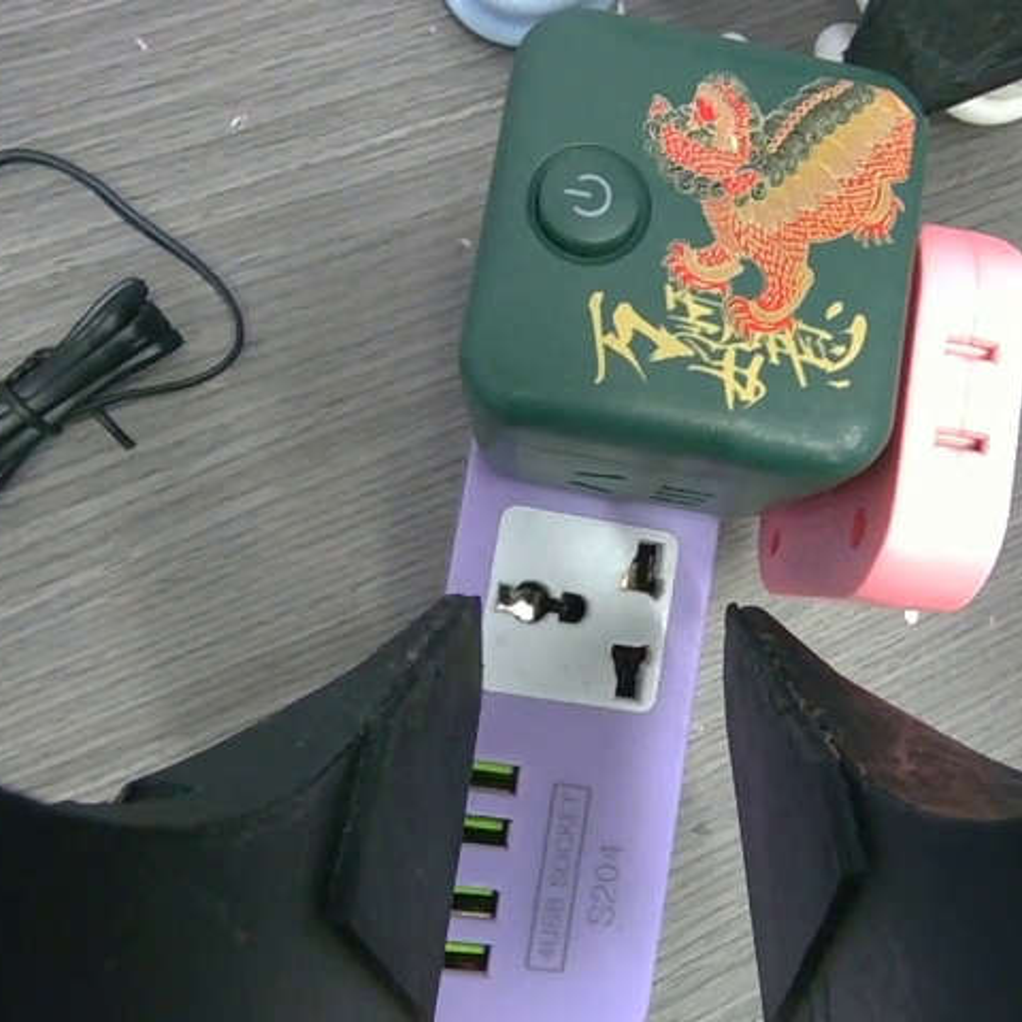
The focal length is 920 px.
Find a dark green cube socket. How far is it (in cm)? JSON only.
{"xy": [686, 320], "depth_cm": 11.4}
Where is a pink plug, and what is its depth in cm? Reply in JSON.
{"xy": [888, 541], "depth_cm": 12.2}
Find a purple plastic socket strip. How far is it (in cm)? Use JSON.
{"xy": [550, 957], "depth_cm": 16.1}
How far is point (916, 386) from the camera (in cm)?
12.1
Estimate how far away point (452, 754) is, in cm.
12.6
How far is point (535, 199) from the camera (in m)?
0.113
